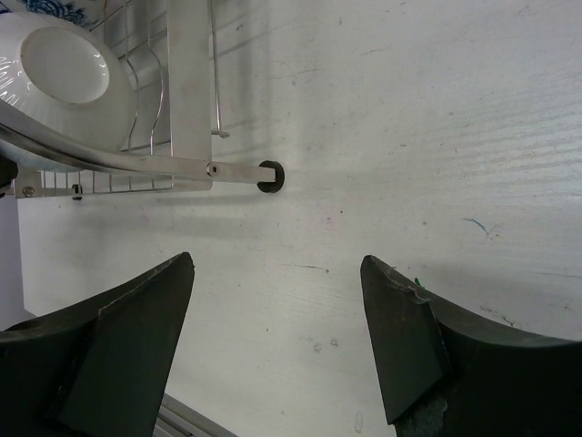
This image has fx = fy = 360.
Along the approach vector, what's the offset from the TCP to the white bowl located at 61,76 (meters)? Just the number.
0.134

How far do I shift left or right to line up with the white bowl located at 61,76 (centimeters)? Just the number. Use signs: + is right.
-14.3

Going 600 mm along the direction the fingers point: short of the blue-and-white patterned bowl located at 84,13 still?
No.

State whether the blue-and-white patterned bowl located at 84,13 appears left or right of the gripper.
left

